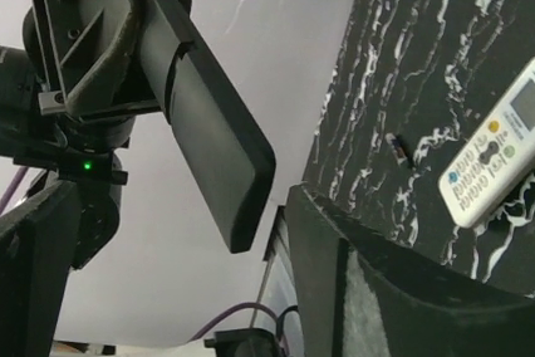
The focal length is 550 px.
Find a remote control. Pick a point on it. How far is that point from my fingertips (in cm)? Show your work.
Where the fingertips would meet: at (179, 193), depth ~ 14.9 cm
Remote control: at (514, 142), depth ~ 36.0 cm
Ahead = object depth - fingertip depth = 36.0 - 14.9 = 21.1 cm
Right of the fingertips ~ 21.1 cm
Down from the fingertips ~ -0.8 cm
Distance = sqrt(ahead**2 + right**2 + down**2) = sqrt(21.1**2 + 21.1**2 + (-0.8)**2) = 29.9 cm
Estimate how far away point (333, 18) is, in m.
0.725
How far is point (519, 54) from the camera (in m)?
0.401
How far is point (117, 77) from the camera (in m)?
0.239
